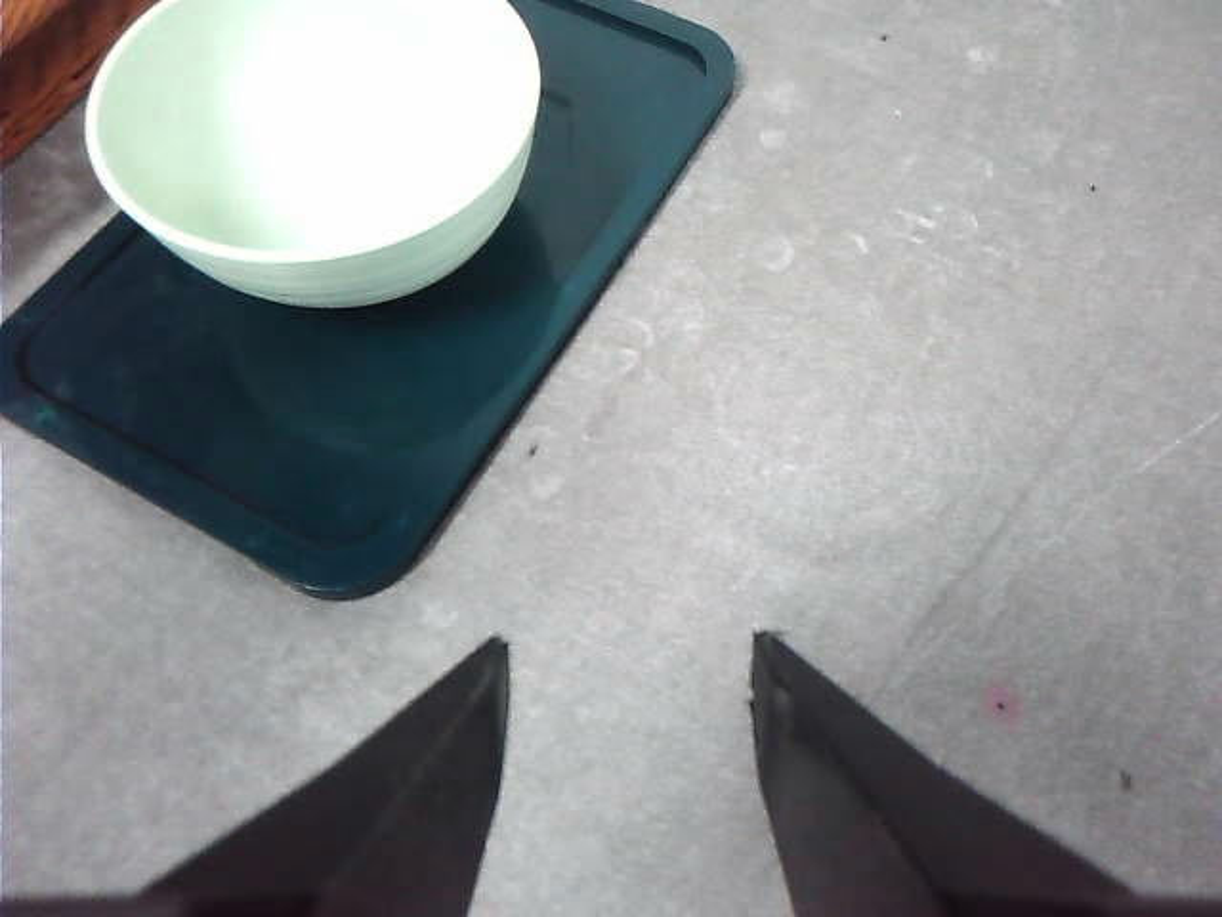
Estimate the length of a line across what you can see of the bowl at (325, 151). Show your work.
Actual span ≈ 12.2 cm
Edge pixels: (88, 153), (527, 153)
Apparent span = 527 - 88 = 439 px
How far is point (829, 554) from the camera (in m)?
0.27
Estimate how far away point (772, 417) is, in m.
0.28
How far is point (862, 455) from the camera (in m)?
0.28
